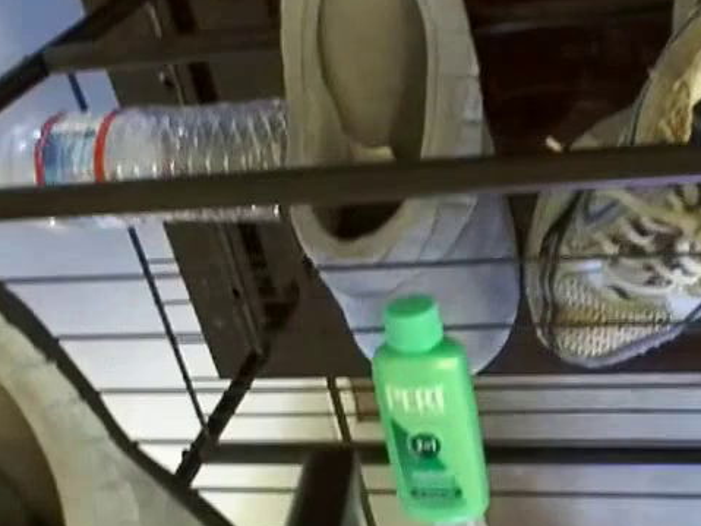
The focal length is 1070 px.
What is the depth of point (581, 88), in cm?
62.5
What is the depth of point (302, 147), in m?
0.52
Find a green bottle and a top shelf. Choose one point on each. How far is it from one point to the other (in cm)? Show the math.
Green bottle: pixel (436, 432), depth: about 42.7 cm
Top shelf: pixel (619, 164), depth: about 36.7 cm
Difference in the image plane: about 11.5 cm
Depth difference = 42.7 - 36.7 = 6.0 cm
Distance = sqrt(difference in the image plane^2 + depth difference^2) = sqrt(11.5^2 + 6.0^2) = 13.0 cm
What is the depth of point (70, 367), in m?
0.46
